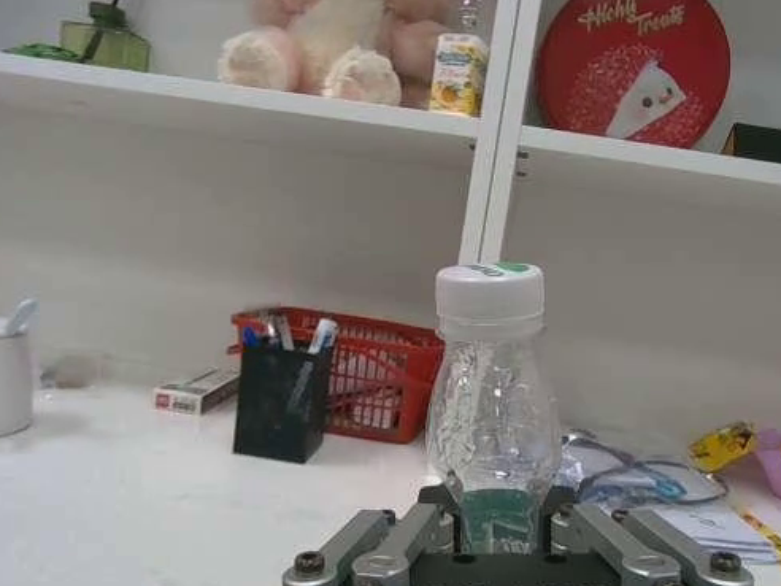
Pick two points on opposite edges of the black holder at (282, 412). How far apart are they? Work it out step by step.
True size ≈ 10.5 cm
Opposite edges: (278, 459), (288, 352)
Apparent size = √((288 − 278)² + (459 − 352)²) = 107 px
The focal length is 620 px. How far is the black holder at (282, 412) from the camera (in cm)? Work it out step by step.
Depth = focal length × true size ÷ apparent size = 620 × 10.5 ÷ 107 = 60.8 cm
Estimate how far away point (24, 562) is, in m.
0.376
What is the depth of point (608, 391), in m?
0.833
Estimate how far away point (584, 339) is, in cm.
82.5
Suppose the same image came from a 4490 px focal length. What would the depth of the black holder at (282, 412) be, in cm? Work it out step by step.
Depth = focal length × true size ÷ apparent size = 4490 × 10.5 ÷ 107 = 440.6 cm
